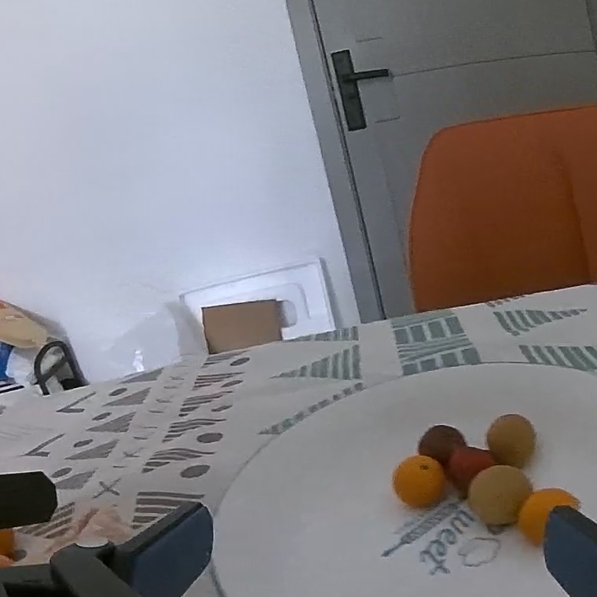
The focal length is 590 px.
Suppose a robot must pull the yellow fruit at 496,495, not push it, so it lines up with the image centre. Which side of the yellow fruit at 496,495 should the gripper hold, right or left? Answer in JSON.
Answer: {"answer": "left"}
If someone looks at this photo as it is, which side, right or left, should they search for the red fruit at 469,463? Answer in JSON.
Answer: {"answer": "right"}
After a horizontal flip of this frame, like a selfie preview, where would the yellow fruit at 496,495 appear: left or right? Answer in JSON.
Answer: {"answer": "left"}
